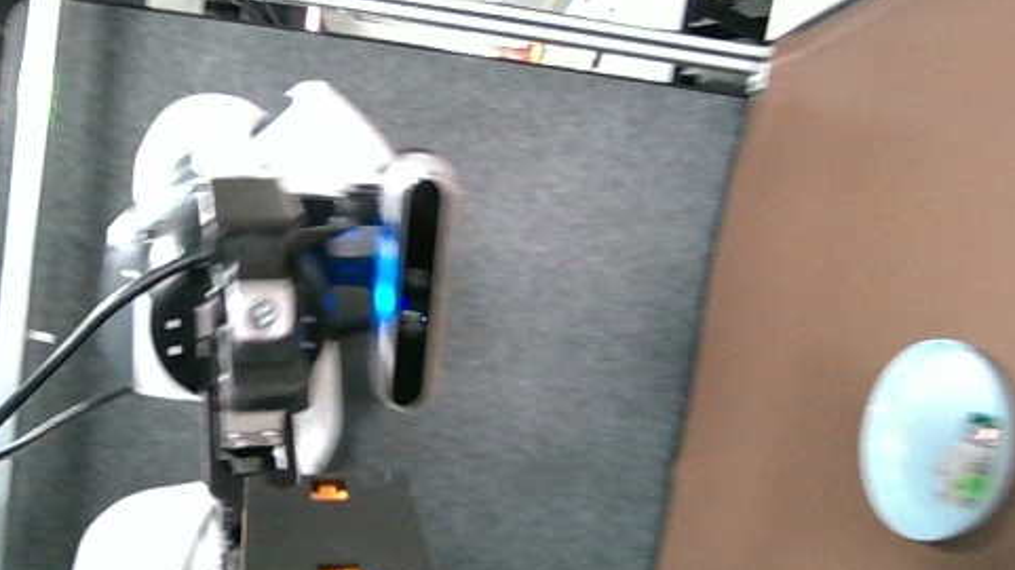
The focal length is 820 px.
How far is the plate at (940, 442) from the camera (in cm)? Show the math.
Actual size ≈ 18.2 cm
Opposite edges: (939, 340), (939, 539)
Size in pixels = 539 - 340 = 199 px
Depth = focal length · actual size / size in pixels = 820 · 18.2 / 199 = 75.0 cm
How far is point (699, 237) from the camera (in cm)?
142.7
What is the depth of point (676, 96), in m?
1.41
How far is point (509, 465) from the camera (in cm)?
149.1
